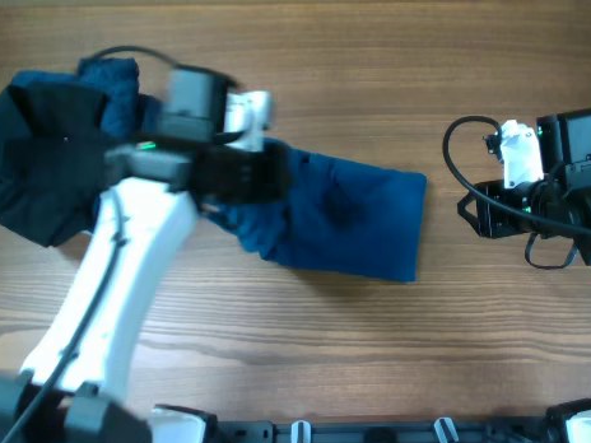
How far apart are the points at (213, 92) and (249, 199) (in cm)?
15.0
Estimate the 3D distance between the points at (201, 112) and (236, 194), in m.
0.113
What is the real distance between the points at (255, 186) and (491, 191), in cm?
26.9
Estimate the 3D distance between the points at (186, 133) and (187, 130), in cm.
0.3
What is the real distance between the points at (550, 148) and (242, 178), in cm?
32.5
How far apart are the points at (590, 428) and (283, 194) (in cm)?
42.6
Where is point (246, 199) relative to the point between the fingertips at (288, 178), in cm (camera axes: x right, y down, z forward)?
-3.8, 3.2, -9.0
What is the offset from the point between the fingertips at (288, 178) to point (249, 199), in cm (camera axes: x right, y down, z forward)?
-3.5, 3.2, -9.1
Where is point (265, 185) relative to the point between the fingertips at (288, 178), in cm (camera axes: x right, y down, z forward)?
-1.4, 1.6, -10.1
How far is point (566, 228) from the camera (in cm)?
54.0
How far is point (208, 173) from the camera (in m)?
0.526
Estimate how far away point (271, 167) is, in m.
0.663
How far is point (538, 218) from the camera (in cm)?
64.1
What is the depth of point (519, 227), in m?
0.678
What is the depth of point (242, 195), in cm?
65.6
